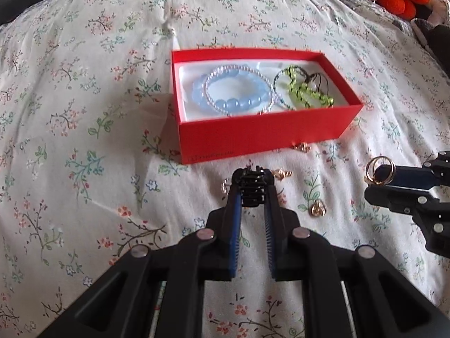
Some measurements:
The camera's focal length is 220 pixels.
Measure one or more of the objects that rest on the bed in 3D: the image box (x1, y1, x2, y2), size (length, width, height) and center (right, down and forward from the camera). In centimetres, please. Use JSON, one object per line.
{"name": "red box", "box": [172, 48, 363, 164], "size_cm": [18.2, 10.2, 4.6], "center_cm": [4.2, -7.2, 19.9]}

